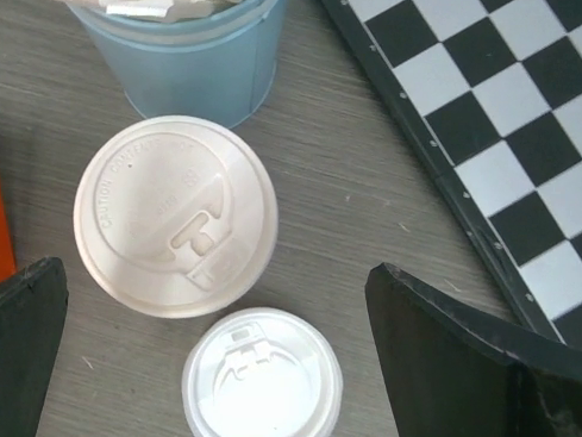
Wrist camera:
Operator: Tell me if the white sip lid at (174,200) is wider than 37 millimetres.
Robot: yes
